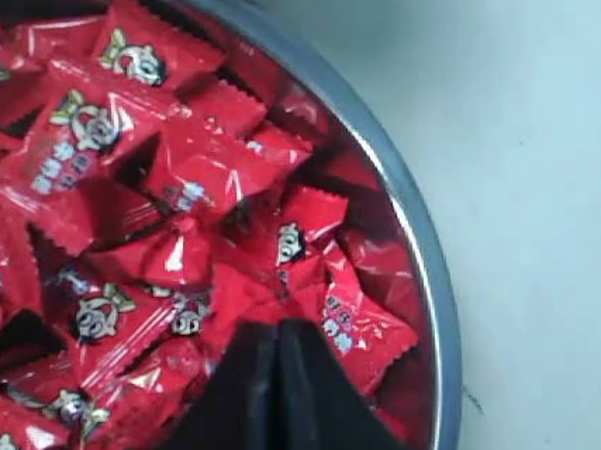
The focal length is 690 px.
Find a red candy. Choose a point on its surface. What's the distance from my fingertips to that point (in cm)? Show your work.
Where the fingertips would meet: at (277, 369), depth: about 12.0 cm
Red candy: at (140, 47), depth: about 16.6 cm
Ahead = object depth - fingertip depth = 16.6 - 12.0 = 4.6 cm
Right of the fingertips: about -3.3 cm
Down from the fingertips: about -6.5 cm
Distance = sqrt(ahead^2 + right^2 + down^2) = sqrt(4.6^2 + (-3.3)^2 + (-6.5)^2) = 8.6 cm
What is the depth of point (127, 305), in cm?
18.2
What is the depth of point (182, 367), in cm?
17.4
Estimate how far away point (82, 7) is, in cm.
16.9
